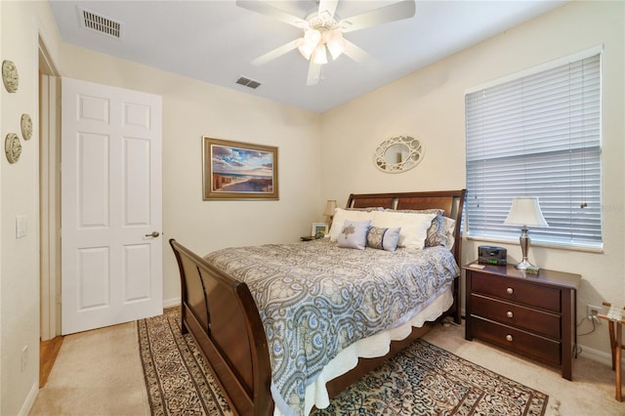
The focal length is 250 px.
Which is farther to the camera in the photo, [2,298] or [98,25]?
[98,25]

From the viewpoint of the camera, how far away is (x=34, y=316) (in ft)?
5.52

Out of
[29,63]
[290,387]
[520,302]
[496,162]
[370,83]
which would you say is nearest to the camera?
[290,387]

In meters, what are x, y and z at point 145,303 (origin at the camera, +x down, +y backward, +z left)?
(1.06, -2.83, 1.87)

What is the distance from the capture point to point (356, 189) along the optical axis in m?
4.06

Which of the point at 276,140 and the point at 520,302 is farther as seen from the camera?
the point at 276,140

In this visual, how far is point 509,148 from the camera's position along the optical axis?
8.39 feet

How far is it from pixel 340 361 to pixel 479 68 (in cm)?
312

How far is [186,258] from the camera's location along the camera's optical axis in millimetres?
2053

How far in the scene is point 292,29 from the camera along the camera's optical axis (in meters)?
2.46

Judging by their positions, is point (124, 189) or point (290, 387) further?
point (124, 189)

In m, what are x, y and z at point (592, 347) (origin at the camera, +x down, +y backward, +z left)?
(1.12, -2.05, -2.25)

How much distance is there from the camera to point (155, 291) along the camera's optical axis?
9.49ft

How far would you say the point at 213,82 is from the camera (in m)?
3.47

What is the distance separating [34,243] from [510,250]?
12.7 feet

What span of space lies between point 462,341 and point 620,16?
9.45 ft

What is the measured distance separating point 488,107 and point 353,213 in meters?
1.84

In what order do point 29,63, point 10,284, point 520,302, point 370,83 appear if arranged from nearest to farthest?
1. point 10,284
2. point 29,63
3. point 520,302
4. point 370,83

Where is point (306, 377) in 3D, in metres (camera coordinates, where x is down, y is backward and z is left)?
(0.79, -1.19, 0.03)

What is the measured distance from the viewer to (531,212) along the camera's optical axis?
2104 millimetres

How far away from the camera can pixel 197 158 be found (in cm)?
342

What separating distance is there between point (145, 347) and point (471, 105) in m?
4.04

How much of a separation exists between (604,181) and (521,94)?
1.04 m
